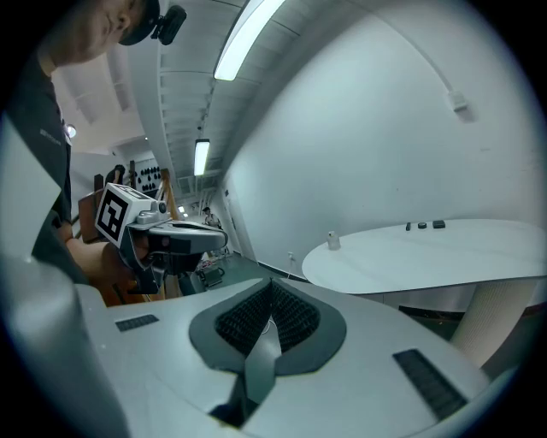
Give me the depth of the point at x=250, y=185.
6.5 feet
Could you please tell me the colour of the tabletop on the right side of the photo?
White
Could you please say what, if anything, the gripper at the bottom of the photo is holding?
Nothing
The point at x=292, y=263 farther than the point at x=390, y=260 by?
4.2 feet
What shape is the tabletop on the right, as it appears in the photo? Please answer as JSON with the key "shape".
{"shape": "oval"}
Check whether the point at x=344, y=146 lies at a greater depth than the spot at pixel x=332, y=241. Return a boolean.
true
